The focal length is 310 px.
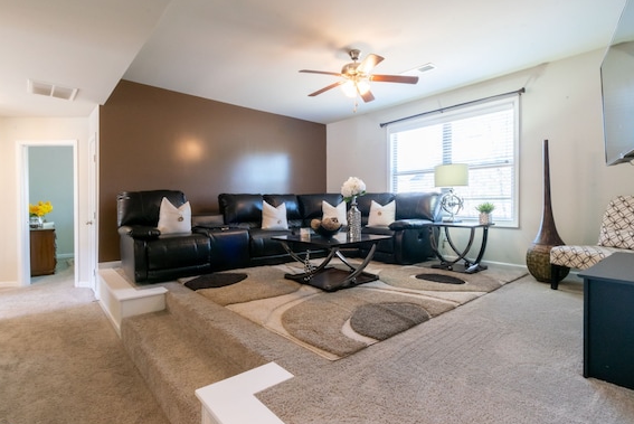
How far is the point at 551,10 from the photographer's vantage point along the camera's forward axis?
2.66m

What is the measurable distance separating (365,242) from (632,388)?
72.6 inches

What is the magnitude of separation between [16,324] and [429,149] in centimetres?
539

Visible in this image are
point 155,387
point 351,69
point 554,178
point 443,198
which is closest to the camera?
point 155,387

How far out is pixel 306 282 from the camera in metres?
2.99

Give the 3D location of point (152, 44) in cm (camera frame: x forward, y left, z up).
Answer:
(293, 162, 165)

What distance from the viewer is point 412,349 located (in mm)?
1747

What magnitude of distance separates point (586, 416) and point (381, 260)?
2945 millimetres

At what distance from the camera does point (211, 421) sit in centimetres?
117

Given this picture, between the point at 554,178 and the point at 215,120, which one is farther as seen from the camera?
the point at 215,120

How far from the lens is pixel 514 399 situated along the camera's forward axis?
134 centimetres

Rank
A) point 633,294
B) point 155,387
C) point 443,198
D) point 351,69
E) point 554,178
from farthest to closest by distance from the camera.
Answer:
1. point 443,198
2. point 554,178
3. point 351,69
4. point 155,387
5. point 633,294

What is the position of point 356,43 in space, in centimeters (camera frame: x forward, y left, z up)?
(307, -38, 168)

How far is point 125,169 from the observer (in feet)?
12.5

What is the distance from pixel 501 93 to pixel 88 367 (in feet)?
16.9

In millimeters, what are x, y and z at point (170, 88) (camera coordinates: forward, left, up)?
(4148, 2032, 1702)

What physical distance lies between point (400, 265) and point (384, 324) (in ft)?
6.69

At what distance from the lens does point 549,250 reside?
10.7 feet

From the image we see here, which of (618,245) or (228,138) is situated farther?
(228,138)

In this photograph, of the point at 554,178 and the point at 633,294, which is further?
the point at 554,178

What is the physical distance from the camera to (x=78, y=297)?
3674mm

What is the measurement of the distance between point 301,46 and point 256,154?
237cm

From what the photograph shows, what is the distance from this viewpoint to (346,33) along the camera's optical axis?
9.41 ft
